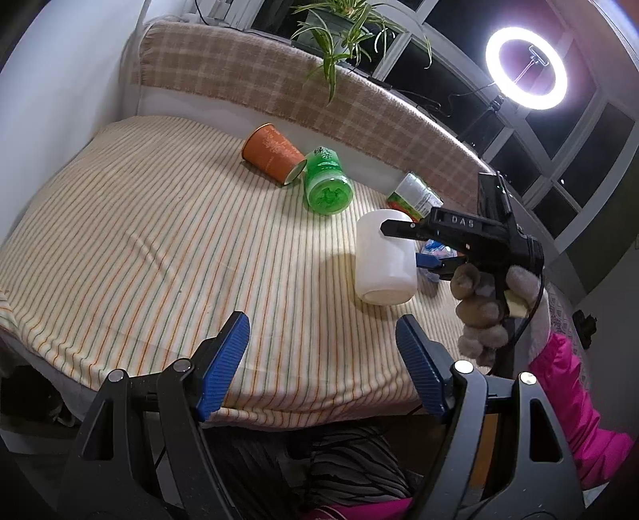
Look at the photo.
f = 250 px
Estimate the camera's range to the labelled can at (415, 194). 44.8 cm
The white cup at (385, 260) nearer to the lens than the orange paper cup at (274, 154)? yes
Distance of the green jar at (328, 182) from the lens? 32.3 cm
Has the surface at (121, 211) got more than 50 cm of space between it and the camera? no
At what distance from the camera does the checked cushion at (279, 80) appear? 34.8 cm
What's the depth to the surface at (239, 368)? 17.8 cm
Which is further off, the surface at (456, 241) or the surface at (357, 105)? the surface at (357, 105)
